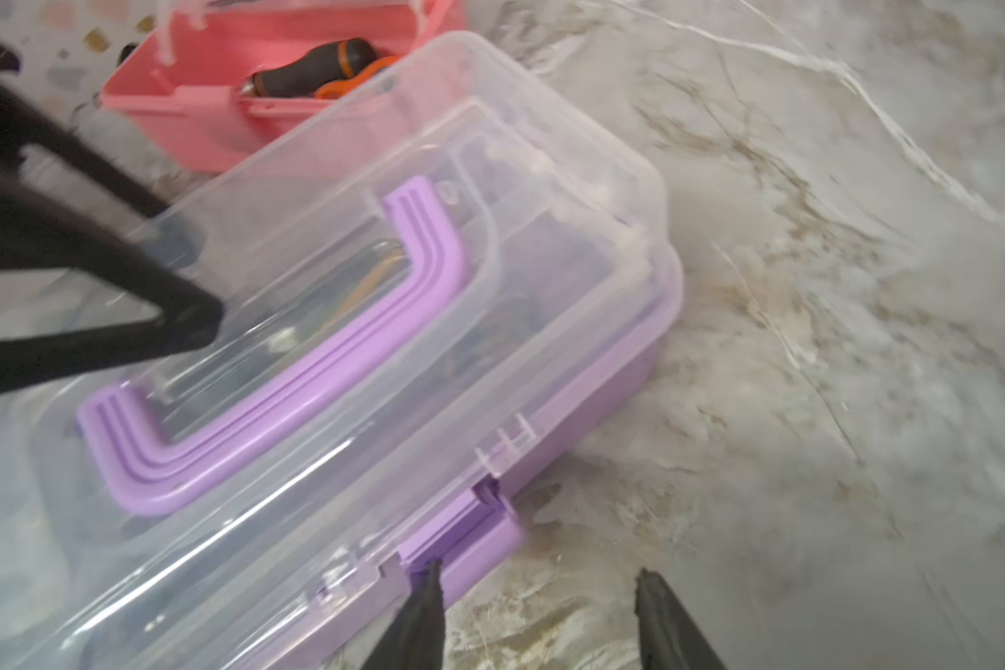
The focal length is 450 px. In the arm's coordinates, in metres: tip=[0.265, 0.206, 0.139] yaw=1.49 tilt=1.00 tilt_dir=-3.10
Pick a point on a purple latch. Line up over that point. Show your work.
Purple latch: at (466, 541)
Where the gripper would land: (594, 611)
Error right in the picture ~ -0.036 m
Error up in the picture ~ 0.018 m
Picture right, in the arm's axes = (cos(yaw), sin(yaw)) = (cos(1.49), sin(1.49)) = (0.081, 0.997)
Picture up, in the arm's axes = (-sin(yaw), cos(yaw)) = (-0.997, 0.081)
Move = error right * picture right + error up * picture up = -0.036 * (0.081, 0.997) + 0.018 * (-0.997, 0.081) = (-0.021, -0.034) m
New position = tip + move = (0.265, 0.206) + (-0.021, -0.034) = (0.244, 0.172) m
Distance to move = sqrt((-0.021)**2 + (-0.034)**2) = 0.040 m
Already lined up (within 0.02 m)? 0.040 >= 0.02, so no
